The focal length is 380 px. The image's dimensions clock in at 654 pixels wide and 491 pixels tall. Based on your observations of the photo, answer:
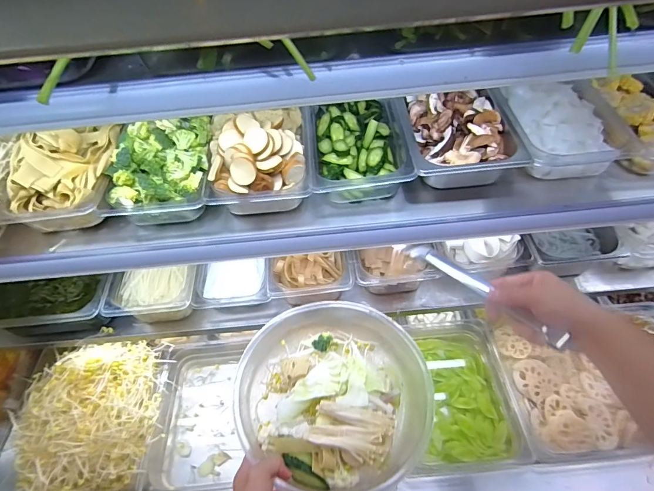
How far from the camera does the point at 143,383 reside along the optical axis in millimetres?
865

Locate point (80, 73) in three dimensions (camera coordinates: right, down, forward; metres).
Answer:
(-0.284, -0.199, 0.435)

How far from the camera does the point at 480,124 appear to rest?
2.099 ft

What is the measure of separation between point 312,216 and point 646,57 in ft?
1.556

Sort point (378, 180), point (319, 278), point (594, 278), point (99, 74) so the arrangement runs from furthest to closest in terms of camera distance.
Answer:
point (594, 278) > point (319, 278) > point (378, 180) > point (99, 74)

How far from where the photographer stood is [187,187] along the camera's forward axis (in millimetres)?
577

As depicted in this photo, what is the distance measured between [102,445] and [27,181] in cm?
51.6

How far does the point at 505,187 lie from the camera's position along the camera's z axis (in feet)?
2.157

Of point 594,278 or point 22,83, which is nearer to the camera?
point 22,83

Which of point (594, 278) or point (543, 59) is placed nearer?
point (543, 59)

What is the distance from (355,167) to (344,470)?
1.512 ft

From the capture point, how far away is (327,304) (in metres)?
0.676

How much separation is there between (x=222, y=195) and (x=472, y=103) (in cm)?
46.4

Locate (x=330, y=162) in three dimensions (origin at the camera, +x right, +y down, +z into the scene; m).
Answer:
(0.006, -0.137, 0.628)

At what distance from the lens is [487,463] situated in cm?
79.3

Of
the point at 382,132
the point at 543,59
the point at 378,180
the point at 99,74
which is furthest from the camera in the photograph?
the point at 382,132

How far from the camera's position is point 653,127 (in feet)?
2.087

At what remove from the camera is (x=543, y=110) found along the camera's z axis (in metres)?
0.641

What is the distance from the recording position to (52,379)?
81.8cm

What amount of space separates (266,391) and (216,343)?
37.2 centimetres

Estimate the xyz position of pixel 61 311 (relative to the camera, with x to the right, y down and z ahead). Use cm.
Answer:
(-52.6, 13.1, 74.8)

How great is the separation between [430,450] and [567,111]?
2.355 feet

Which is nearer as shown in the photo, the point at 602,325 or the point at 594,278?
the point at 602,325
